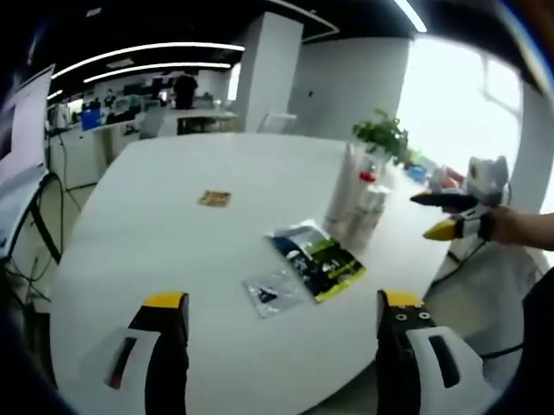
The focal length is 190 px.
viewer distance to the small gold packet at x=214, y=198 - 42 centimetres
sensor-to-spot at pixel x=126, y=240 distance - 25 centimetres
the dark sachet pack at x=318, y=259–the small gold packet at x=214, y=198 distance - 27 centimetres
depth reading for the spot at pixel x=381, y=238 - 38 centimetres
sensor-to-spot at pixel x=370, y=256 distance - 33 centimetres
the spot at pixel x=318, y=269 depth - 28 centimetres
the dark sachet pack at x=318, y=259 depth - 30 centimetres
